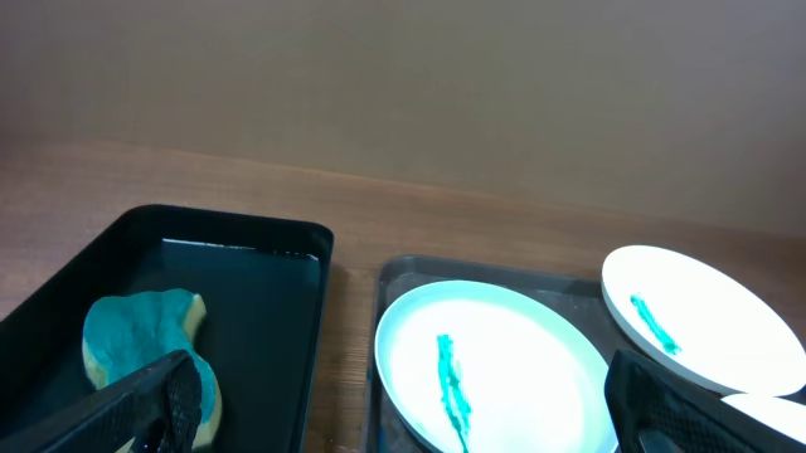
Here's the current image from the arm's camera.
approach-axis distance from the fingertips to the tray located at (247, 259) (cm) ... 26
depth to the top plate located at (739, 356) (cm) ... 38
TCP to the sponge located at (141, 326) along tool axis (cm) ... 14
